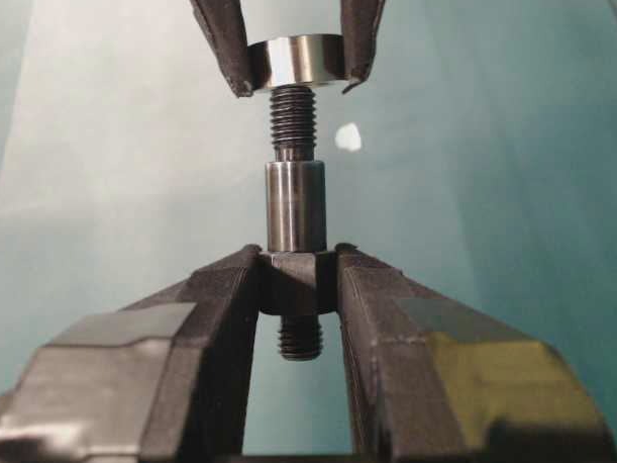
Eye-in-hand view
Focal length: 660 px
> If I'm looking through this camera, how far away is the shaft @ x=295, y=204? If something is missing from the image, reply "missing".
About 0.158m.
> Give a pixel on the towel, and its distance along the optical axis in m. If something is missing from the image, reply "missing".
missing
